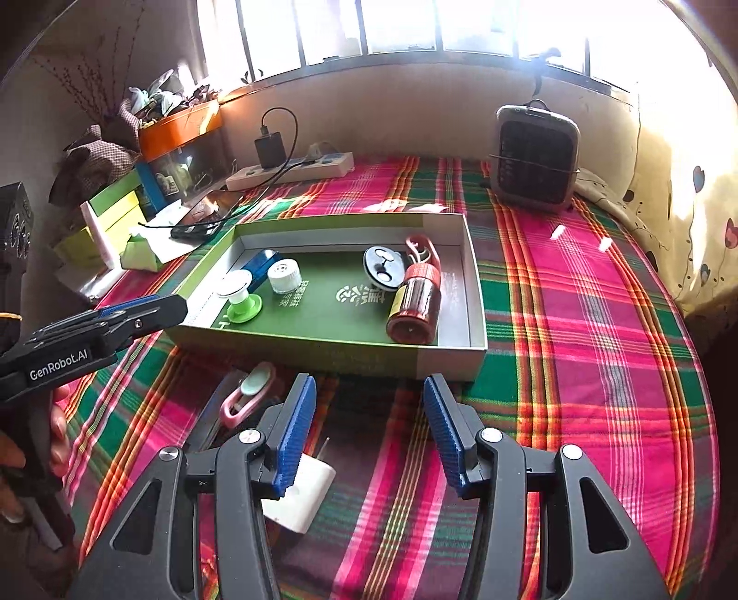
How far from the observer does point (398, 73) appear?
0.387 m

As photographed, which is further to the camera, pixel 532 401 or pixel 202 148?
pixel 202 148

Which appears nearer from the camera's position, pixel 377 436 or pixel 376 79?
pixel 377 436

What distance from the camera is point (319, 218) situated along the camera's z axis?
265 millimetres

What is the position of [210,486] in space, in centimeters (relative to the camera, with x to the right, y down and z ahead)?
(-4.6, 5.2, 6.2)

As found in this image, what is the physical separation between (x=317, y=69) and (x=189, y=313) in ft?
1.737

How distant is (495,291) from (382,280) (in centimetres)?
9.6

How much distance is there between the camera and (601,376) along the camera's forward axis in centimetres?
14.6

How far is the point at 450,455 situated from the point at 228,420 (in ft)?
0.419

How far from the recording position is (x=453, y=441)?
0.076 meters

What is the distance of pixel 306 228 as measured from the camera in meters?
0.275

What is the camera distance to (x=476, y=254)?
0.832ft

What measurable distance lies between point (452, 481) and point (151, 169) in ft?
2.532

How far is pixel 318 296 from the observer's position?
234 mm

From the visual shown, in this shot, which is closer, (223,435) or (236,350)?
(223,435)

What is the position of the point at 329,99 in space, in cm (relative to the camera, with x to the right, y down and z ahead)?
(-7.6, -42.6, 45.8)

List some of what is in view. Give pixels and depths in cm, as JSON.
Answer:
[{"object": "red-capped brown bottle", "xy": [415, 305], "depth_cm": 17.2}, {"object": "white plug", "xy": [300, 501], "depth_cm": 11.0}, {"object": "shallow green box", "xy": [475, 296], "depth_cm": 17.8}, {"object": "pink cutter", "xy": [247, 397], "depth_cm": 15.5}]

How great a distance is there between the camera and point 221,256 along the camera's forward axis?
26.6 centimetres
